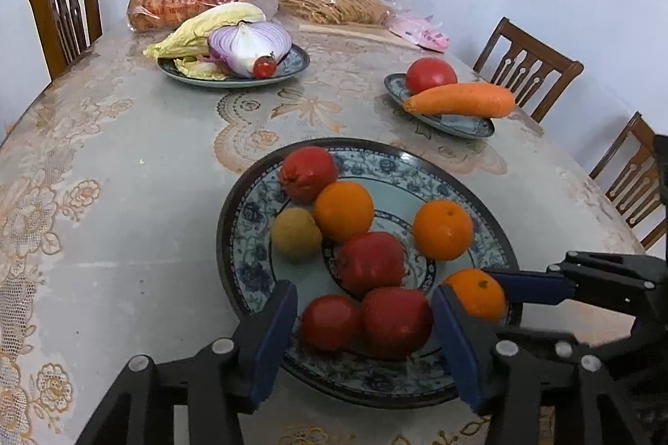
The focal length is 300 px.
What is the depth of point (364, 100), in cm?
31.3
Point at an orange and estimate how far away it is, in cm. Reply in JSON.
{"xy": [441, 224], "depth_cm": 15.6}
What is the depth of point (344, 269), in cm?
13.3
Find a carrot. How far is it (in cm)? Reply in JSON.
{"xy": [465, 99], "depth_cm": 29.3}
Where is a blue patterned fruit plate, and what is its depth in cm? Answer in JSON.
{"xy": [397, 90], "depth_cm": 33.8}
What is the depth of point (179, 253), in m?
0.134
